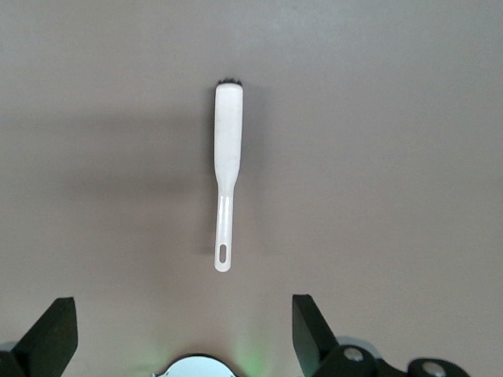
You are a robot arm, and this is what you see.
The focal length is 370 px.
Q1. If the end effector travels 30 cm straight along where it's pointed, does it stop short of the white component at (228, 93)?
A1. Yep.

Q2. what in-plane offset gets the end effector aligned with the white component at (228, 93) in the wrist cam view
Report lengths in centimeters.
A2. 4.2 cm right and 12.3 cm up.

